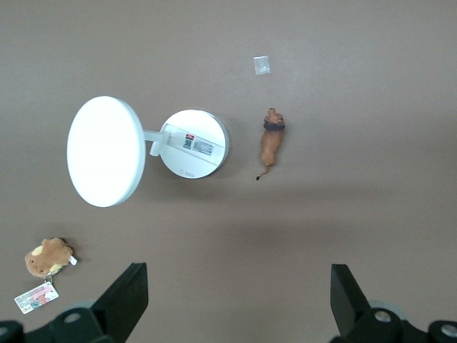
Question: Hey, can you tell me whether the card tag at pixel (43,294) is closer to the camera or farther from it than the white round-based stand at pixel (108,137)?
Answer: farther

Question: Compared with the white round-based stand at pixel (108,137), is the brown plush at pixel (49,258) farther from the camera or closer to it?
Answer: farther

Question: If the card tag were slid to the white round-based stand at pixel (108,137), which way would it move in the image, down or up?
Answer: up

Question: Compared with the white round-based stand at pixel (108,137), is the brown plush down or up in the picture?
Answer: down

